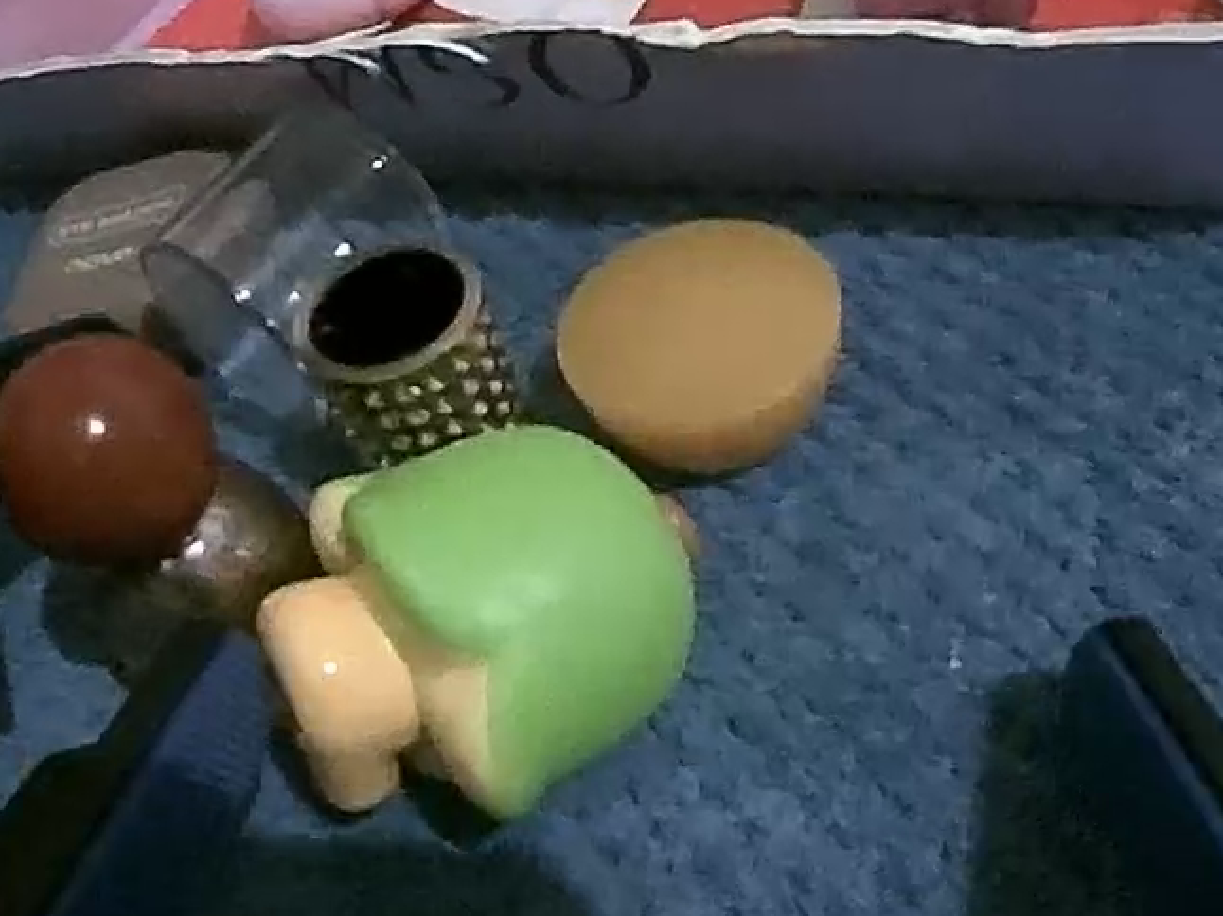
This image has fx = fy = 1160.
Which has the larger distance to the camera, the brown glossy ball at (103, 438) or the tan disc at (703, 334)? It would be the tan disc.
Judging by the image, how wide do you think the green toy at (502, 608) is? Report lengths in inches. Around 2 inches across.
Before I pick it up, is the tan disc at (703, 334) wider than 0.62 inches? yep
please estimate depth for the green toy at (502, 608)
Report lengths in inches. The camera is 4 inches from the green toy at (502, 608).
